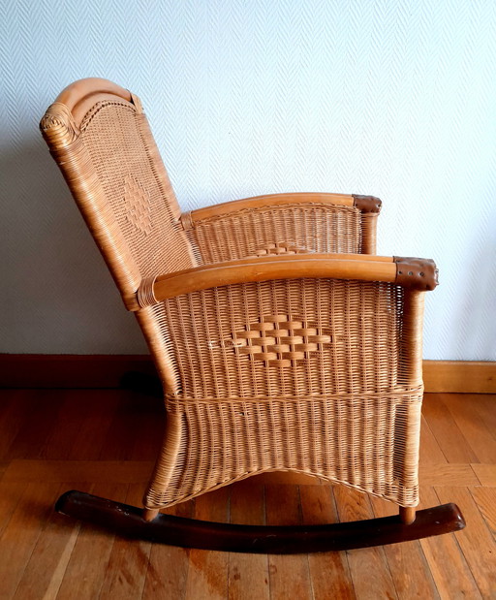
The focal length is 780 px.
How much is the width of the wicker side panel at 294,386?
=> 0.47m
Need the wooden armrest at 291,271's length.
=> 0.50m
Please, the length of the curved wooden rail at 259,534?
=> 0.83m
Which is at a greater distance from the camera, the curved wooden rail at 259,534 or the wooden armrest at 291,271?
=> The curved wooden rail
